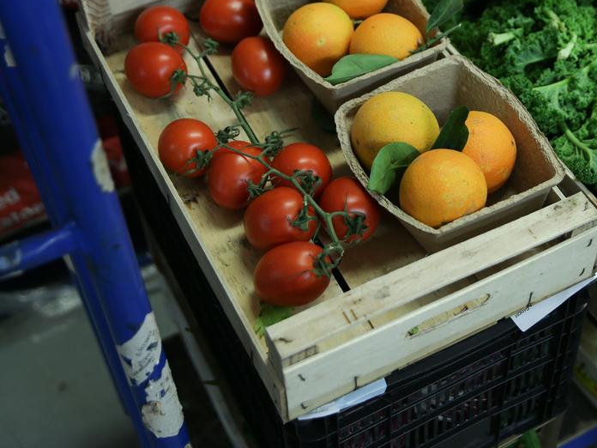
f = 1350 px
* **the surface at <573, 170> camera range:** 122.9 cm
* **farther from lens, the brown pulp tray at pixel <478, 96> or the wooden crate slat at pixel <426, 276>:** the brown pulp tray
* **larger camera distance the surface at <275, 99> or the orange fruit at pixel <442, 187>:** the surface at <275, 99>
